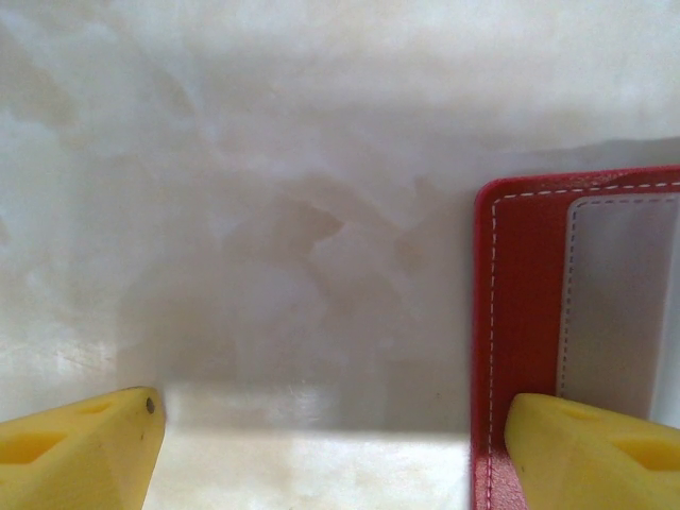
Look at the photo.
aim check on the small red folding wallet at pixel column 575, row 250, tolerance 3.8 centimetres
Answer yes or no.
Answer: No
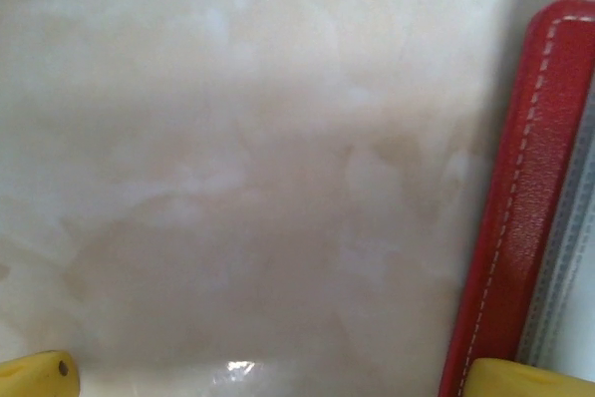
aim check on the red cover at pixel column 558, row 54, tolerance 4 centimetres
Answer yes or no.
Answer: No
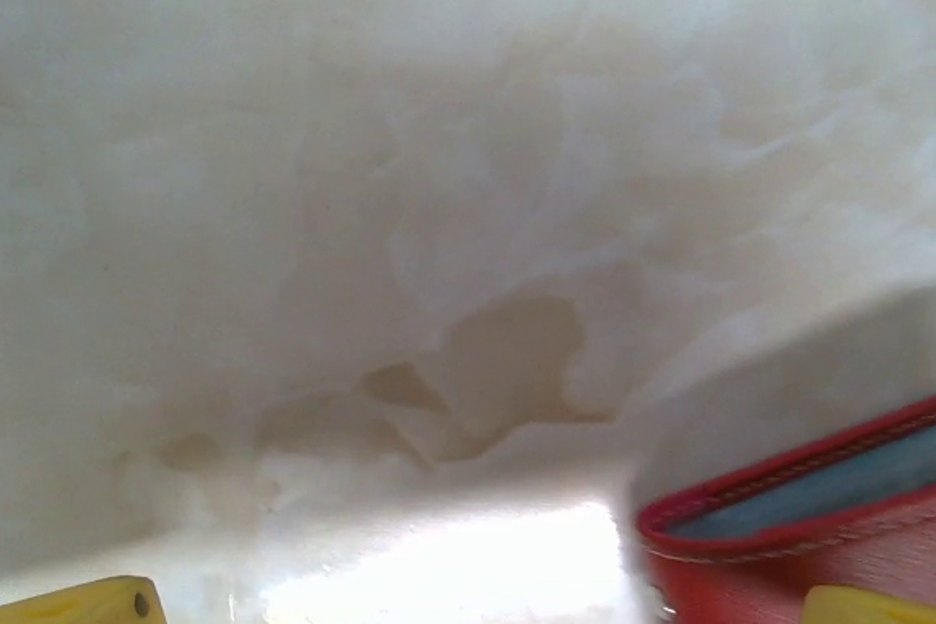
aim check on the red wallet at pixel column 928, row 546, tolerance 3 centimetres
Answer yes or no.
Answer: No
